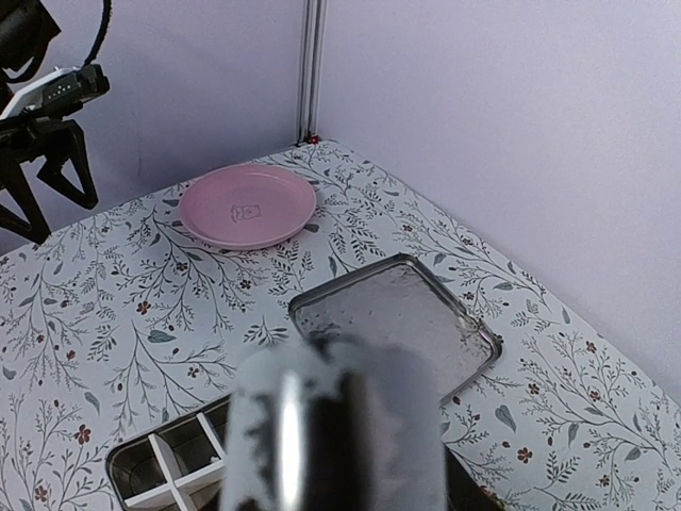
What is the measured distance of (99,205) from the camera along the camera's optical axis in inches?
21.30

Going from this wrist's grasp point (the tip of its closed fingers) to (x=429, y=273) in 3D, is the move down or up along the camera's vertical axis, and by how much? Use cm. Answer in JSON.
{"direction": "up", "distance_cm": 2.7}

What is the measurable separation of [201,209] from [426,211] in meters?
0.346

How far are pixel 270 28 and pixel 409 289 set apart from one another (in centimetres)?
51.5

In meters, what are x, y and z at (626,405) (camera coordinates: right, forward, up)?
(0.348, 0.322, -0.186)

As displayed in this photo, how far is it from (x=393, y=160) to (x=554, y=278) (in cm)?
33.7

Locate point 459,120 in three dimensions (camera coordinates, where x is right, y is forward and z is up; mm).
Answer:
(171, 488, 194)

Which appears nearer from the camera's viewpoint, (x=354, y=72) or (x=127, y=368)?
(x=127, y=368)

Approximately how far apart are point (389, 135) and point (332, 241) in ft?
0.788

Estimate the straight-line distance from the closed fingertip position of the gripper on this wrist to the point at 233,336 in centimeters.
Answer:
29.6

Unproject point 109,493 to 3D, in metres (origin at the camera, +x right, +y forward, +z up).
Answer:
(-0.201, 0.220, -0.207)

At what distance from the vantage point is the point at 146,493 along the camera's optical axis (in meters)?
0.193

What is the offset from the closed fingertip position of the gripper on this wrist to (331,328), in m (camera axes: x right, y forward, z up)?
(-0.013, 0.287, -0.027)

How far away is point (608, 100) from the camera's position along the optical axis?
12.29 inches

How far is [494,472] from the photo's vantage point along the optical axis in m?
0.274

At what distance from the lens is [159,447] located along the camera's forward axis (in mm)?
222

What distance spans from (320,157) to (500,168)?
0.333 meters

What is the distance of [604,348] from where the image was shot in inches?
15.21

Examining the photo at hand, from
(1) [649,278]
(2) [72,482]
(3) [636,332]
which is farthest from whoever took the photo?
(3) [636,332]

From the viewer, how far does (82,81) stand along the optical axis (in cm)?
19.8

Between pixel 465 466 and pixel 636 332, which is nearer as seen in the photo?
pixel 465 466

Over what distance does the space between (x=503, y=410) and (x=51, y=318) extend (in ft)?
1.721

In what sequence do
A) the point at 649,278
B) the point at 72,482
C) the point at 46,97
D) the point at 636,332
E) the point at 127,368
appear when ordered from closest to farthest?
the point at 46,97, the point at 72,482, the point at 127,368, the point at 649,278, the point at 636,332

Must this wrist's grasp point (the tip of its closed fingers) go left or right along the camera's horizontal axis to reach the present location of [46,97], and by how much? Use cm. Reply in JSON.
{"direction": "left", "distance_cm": 22.5}

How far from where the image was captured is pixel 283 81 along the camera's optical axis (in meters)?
0.655

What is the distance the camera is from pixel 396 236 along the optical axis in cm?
51.0

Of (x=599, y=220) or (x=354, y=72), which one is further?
(x=354, y=72)
